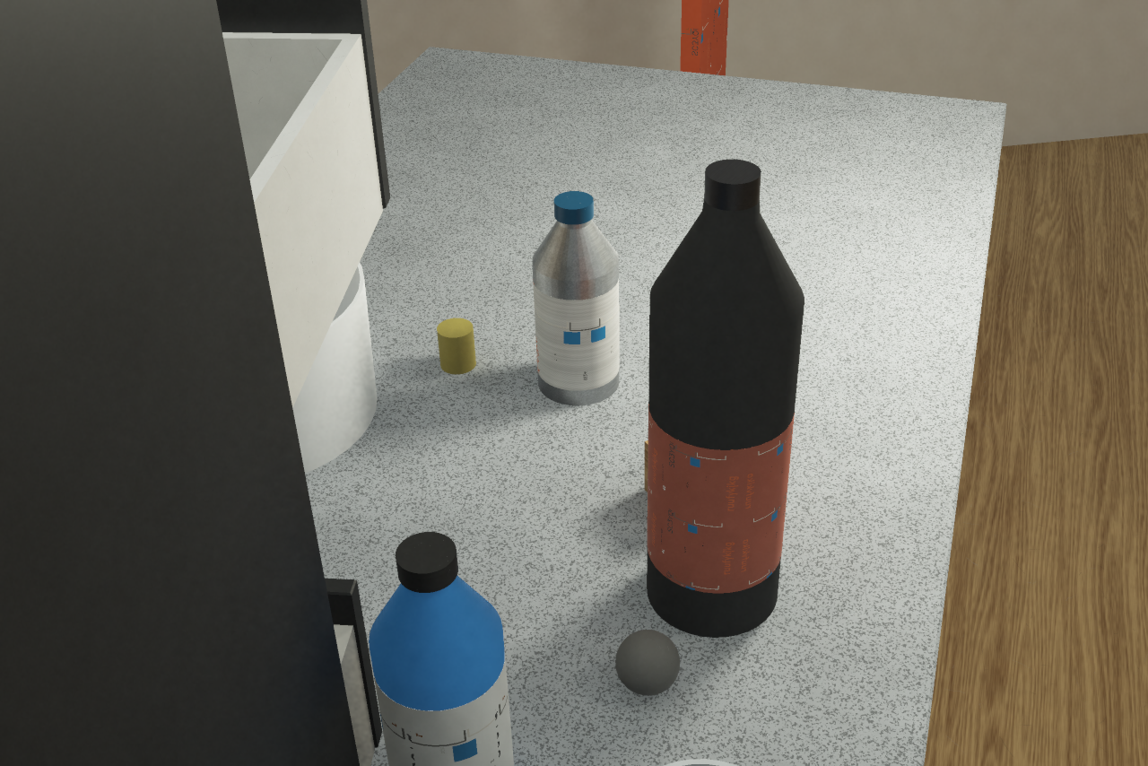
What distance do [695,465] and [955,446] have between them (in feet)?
1.05

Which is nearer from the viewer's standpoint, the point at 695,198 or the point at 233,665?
the point at 233,665

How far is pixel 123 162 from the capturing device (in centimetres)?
38.1

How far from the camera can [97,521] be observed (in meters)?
0.37

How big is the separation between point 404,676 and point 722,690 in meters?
0.24

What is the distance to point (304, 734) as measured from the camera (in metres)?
0.58

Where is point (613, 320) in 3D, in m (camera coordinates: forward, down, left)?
(1.025, -0.049, -0.031)

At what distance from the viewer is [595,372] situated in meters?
1.04

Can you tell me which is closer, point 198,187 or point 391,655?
point 198,187

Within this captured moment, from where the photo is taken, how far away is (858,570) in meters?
0.89

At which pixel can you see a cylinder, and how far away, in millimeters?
(456,345), 1075 millimeters

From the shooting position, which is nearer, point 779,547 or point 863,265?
point 779,547

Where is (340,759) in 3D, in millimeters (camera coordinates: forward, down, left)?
(647, 187, 116)

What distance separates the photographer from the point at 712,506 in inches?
30.64

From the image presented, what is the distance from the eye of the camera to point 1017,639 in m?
1.97

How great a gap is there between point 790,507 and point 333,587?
379 mm

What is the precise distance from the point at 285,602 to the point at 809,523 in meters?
0.48

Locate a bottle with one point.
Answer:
(577, 307)

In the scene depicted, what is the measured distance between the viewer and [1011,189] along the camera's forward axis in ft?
10.37
